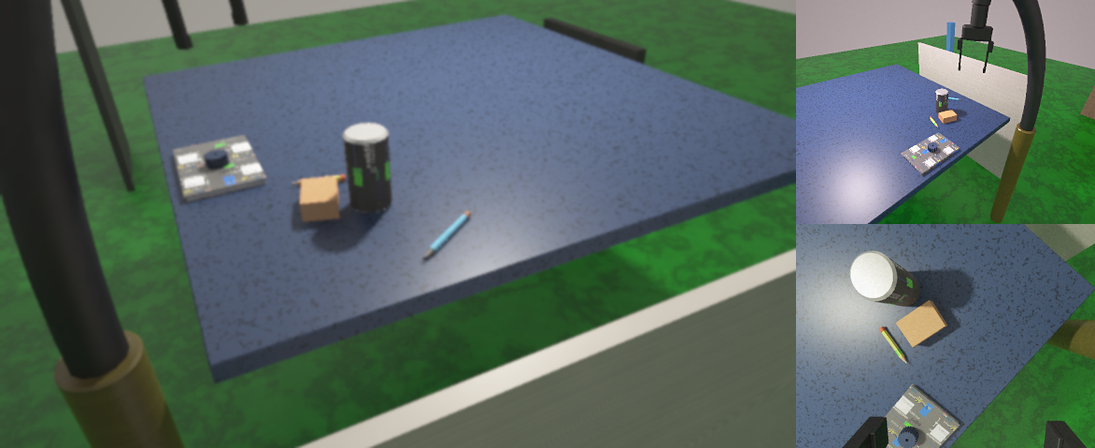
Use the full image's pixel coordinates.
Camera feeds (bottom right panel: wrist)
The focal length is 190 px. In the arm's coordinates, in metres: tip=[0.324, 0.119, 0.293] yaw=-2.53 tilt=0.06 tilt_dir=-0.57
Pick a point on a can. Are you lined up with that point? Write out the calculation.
Can: at (883, 280)
Going straight down, the gripper lands at: (970, 349)
Offset right in the image ≈ -0.117 m
Offset up in the image ≈ 0.112 m
Image right, in the arm's axes = (cos(yaw), sin(yaw)) = (cos(-2.53), sin(-2.53)) = (-0.819, -0.574)
Image up, in the arm's axes = (-sin(yaw), cos(yaw)) = (0.574, -0.819)
Move = offset right · image right + offset up · image up = -0.117 · (-0.819, -0.574) + 0.112 · (0.574, -0.819) = (0.160, -0.025) m
Goal = tip + move = (0.324, 0.119) + (0.160, -0.025) = (0.484, 0.094) m
Length of the move = √(0.160² + (-0.025)²) = 0.162 m
Lined up (within 0.02 m)? 0.162 ≥ 0.02, so no
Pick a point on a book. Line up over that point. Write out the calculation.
Book: at (927, 426)
Going straight down, the gripper lands at: (970, 349)
Offset right in the image ≈ -0.088 m
Offset up in the image ≈ -0.165 m
Image right, in the arm's axes = (cos(yaw), sin(yaw)) = (cos(-2.53), sin(-2.53)) = (-0.819, -0.574)
Image up, in the arm's axes = (-sin(yaw), cos(yaw)) = (0.574, -0.819)
Move = offset right · image right + offset up · image up = -0.088 · (-0.819, -0.574) + (-0.165) · (0.574, -0.819) = (-0.023, 0.186) m
Goal = tip + move = (0.324, 0.119) + (-0.023, 0.186) = (0.301, 0.305) m
Length of the move = √((-0.023)² + 0.186²) = 0.187 m
Lined up to begin with (within 0.02 m)? 0.187 ≥ 0.02, so no
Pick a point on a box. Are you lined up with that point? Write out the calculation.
Box: at (921, 323)
Going straight down, the gripper lands at: (970, 349)
Offset right in the image ≈ -0.090 m
Offset up in the image ≈ 0.053 m
Image right, in the arm's axes = (cos(yaw), sin(yaw)) = (cos(-2.53), sin(-2.53)) = (-0.819, -0.574)
Image up, in the arm's axes = (-sin(yaw), cos(yaw)) = (0.574, -0.819)
Move = offset right · image right + offset up · image up = -0.090 · (-0.819, -0.574) + 0.053 · (0.574, -0.819) = (0.104, 0.008) m
Goal = tip + move = (0.324, 0.119) + (0.104, 0.008) = (0.428, 0.127) m
Length of the move = √(0.104² + 0.008²) = 0.104 m
Lined up (within 0.02 m)? 0.104 ≥ 0.02, so no
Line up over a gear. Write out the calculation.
Gear: at (908, 437)
Going straight down, the gripper lands at: (970, 349)
Offset right in the image ≈ -0.124 m
Offset up in the image ≈ -0.180 m
Image right, in the arm's axes = (cos(yaw), sin(yaw)) = (cos(-2.53), sin(-2.53)) = (-0.819, -0.574)
Image up, in the arm's axes = (-sin(yaw), cos(yaw)) = (0.574, -0.819)
Move = offset right · image right + offset up · image up = -0.124 · (-0.819, -0.574) + (-0.180) · (0.574, -0.819) = (-0.002, 0.219) m
Goal = tip + move = (0.324, 0.119) + (-0.002, 0.219) = (0.322, 0.338) m
Length of the move = √((-0.002)² + 0.219²) = 0.219 m
Lined up to begin with (within 0.02 m)? 0.219 ≥ 0.02, so no
